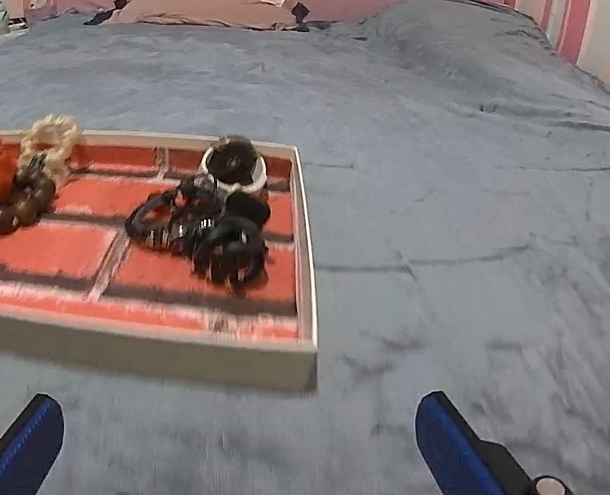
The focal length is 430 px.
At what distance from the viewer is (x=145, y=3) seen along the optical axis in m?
1.420

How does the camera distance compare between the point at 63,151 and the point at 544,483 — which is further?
the point at 63,151

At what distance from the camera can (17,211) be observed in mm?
262

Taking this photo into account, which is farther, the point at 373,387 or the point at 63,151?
the point at 63,151

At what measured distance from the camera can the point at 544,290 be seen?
302mm

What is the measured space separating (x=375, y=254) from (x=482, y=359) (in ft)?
0.378

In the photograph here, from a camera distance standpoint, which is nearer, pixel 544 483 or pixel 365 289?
pixel 544 483

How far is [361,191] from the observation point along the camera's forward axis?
0.403m

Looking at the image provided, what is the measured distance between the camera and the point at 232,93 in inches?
23.70

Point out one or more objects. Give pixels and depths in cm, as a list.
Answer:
- white-strapped watch [234, 162]: 35.8 cm

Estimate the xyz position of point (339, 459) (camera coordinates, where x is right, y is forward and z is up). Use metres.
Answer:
(0.018, 0.175, -0.094)

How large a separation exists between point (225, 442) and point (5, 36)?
2006mm

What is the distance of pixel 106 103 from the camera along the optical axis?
0.529 meters

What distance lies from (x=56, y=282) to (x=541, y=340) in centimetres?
31.6

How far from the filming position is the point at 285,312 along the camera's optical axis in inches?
9.67

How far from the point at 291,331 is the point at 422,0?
1.640m

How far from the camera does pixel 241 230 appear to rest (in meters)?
0.254

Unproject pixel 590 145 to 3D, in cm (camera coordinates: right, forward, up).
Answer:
(40.6, 49.7, 14.7)
